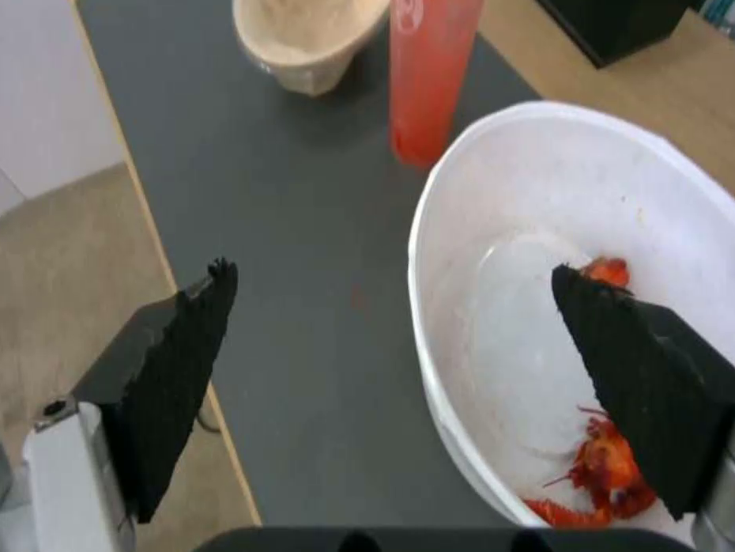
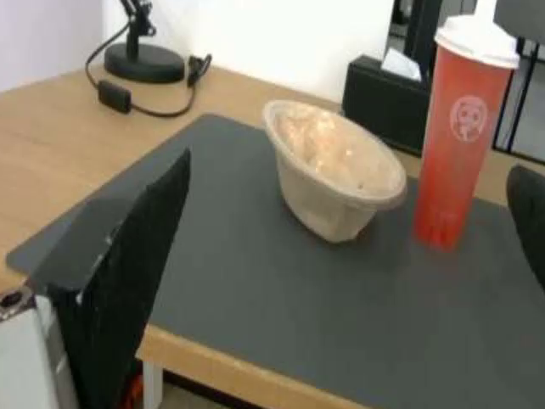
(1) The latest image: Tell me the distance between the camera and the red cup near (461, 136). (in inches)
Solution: In camera coordinates, the red cup near (461, 136) has a depth of 16.3 in.
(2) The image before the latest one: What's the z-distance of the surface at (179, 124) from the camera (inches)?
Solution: The range from the camera to the surface at (179, 124) is 15.5 in.
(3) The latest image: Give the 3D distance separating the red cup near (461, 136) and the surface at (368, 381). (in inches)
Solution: Going straight from the red cup near (461, 136) to the surface at (368, 381) covers 9.0 in.
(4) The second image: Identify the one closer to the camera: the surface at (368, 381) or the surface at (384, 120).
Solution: Comparing how far the surface at (368, 381) and the surface at (384, 120) are from the camera, the nearer is the surface at (368, 381).
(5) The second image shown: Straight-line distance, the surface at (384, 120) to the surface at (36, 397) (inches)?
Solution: Measured point to point, the surface at (384, 120) and the surface at (36, 397) are 27.6 in apart.
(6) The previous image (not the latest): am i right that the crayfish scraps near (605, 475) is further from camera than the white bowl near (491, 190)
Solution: No.
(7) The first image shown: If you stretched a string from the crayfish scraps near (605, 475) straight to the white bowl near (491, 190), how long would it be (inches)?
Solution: The crayfish scraps near (605, 475) and the white bowl near (491, 190) sit about 6.8 in from each other.
